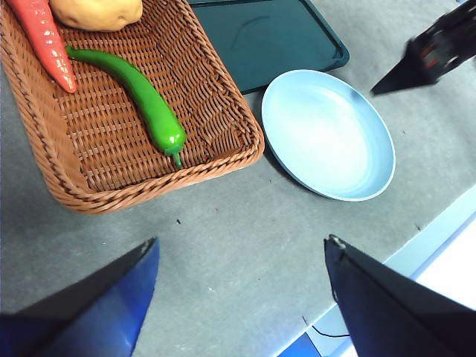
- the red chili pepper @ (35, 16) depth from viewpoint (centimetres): 31.7
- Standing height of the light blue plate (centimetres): 2.2
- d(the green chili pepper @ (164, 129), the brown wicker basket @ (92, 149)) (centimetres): 7.2
